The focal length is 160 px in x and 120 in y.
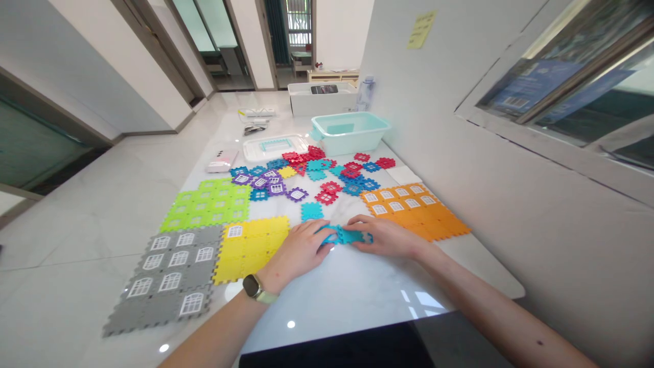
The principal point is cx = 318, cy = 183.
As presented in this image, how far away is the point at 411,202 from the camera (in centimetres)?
41.9

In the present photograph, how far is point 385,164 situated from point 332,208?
286 mm

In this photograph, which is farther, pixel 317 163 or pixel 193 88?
pixel 193 88

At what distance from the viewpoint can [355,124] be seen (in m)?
0.637

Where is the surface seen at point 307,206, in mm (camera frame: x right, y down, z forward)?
(-30, 79, 413)

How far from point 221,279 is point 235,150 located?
0.509 meters

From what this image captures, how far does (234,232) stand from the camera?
1.172ft

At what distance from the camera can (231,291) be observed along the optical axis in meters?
0.278

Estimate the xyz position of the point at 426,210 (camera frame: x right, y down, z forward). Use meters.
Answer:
(0.275, 0.090, 0.402)

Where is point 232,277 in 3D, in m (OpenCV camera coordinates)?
(-0.160, 0.230, 0.292)

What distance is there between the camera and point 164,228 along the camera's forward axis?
0.370 m

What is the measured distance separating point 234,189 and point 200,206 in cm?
9.5

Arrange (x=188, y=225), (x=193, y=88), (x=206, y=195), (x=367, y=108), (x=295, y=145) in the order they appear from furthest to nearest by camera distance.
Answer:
1. (x=193, y=88)
2. (x=367, y=108)
3. (x=295, y=145)
4. (x=206, y=195)
5. (x=188, y=225)

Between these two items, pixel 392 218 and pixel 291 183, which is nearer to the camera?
pixel 392 218

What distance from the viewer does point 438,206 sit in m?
0.411

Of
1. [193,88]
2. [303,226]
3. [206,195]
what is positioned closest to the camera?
[303,226]

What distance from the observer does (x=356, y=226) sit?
321mm

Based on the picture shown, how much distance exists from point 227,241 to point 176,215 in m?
0.181

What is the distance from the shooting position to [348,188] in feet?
1.464

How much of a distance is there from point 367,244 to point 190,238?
1.254ft

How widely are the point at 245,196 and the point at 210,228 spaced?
12.5 cm

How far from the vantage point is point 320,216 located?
1.275 feet

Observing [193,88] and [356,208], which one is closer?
[356,208]
